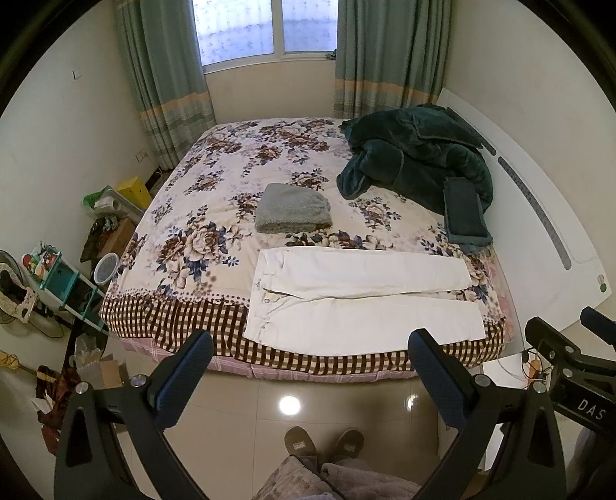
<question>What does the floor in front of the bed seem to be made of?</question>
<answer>It seems to be made of glossy, light-coloured tiles.</answer>
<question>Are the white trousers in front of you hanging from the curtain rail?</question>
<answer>No, the white trousers are lying flat on the bed.</answer>
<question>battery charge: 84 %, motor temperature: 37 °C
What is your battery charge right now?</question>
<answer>84 %</answer>
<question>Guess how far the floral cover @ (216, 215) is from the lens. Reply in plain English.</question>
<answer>Roughly 1.012 m.</answer>
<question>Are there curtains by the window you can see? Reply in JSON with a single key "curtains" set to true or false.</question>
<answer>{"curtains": true}</answer>
